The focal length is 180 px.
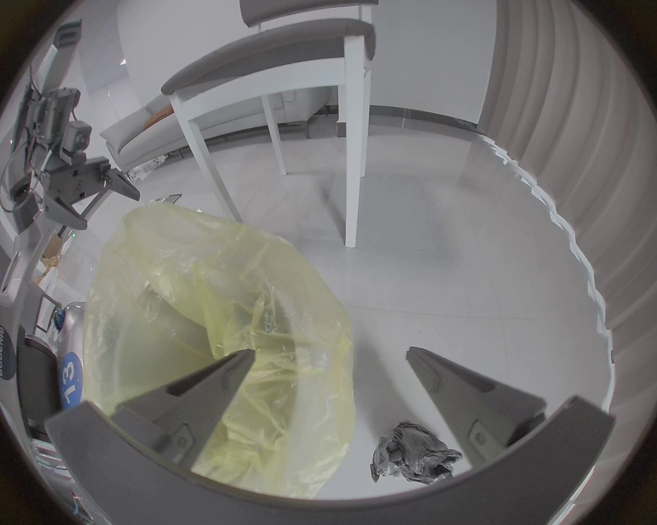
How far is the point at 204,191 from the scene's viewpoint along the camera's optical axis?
0.734 m

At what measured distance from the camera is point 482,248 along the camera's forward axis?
0.422 metres

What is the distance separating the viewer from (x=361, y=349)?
0.318 metres

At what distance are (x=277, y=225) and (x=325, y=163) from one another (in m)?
0.427

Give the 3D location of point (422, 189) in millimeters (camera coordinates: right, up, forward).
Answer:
(355, 279, 590)

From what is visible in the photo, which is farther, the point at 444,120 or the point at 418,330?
the point at 444,120

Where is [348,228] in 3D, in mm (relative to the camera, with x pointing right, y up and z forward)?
(45, 82, 405)

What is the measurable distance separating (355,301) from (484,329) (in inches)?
12.19

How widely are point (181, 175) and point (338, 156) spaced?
110.4cm

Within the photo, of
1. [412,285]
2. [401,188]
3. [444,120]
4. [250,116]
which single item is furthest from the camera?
[444,120]

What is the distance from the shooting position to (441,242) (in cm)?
44.5

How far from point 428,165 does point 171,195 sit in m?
1.400

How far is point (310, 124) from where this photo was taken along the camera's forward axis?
1.197 meters

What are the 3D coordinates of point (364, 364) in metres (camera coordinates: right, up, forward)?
(0.067, -0.188, 0.302)

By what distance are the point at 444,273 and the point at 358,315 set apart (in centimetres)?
24.2

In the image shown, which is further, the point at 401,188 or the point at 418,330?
the point at 401,188

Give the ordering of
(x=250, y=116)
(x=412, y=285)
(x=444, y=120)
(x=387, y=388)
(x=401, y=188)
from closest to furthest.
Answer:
1. (x=387, y=388)
2. (x=412, y=285)
3. (x=401, y=188)
4. (x=250, y=116)
5. (x=444, y=120)

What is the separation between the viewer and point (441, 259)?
415mm

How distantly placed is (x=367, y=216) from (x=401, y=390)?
45.4 centimetres

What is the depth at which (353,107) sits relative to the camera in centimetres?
20.0

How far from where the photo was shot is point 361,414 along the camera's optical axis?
0.823ft

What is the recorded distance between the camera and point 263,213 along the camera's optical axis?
572 mm

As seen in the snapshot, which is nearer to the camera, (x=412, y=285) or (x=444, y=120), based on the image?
(x=412, y=285)
